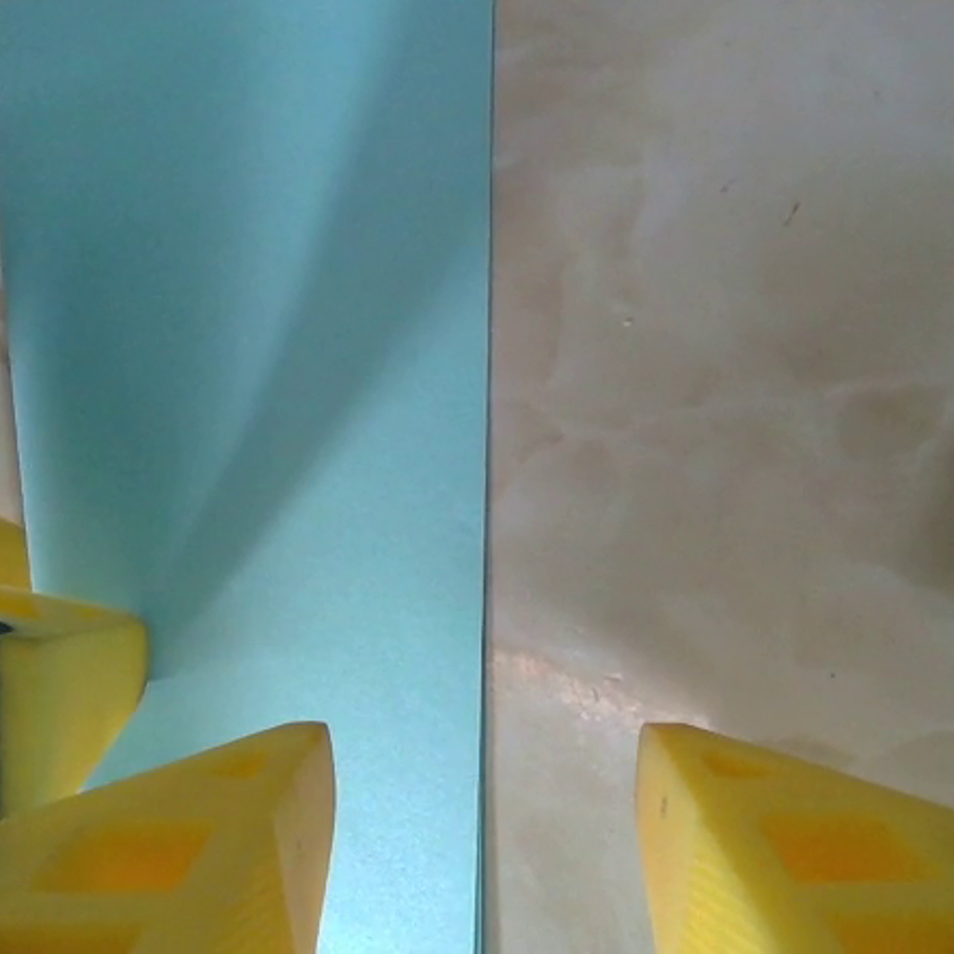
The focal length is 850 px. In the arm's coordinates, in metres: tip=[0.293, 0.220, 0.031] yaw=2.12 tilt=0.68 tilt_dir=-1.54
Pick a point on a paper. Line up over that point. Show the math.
Paper: pixel (244, 175)
Spot straight below the gripper: (580, 698)
Error right in the picture ≈ -0.059 m
Error up in the picture ≈ 0.071 m
Picture right, in the arm's axes = (cos(yaw), sin(yaw)) = (cos(2.12), sin(2.12)) = (-0.522, 0.853)
Picture up, in the arm's axes = (-sin(yaw), cos(yaw)) = (-0.853, -0.522)
Move = error right × picture right + error up × picture up = -0.059 × (-0.522, 0.853) + 0.071 × (-0.853, -0.522) = (-0.030, -0.087) m
Target = tip + move = (0.293, 0.220) + (-0.030, -0.087) = (0.263, 0.133) m
Distance to move = √((-0.030)² + (-0.087)²) = 0.092 m
Lined up already (within 0.02 m)? 0.092 ≥ 0.02, so no
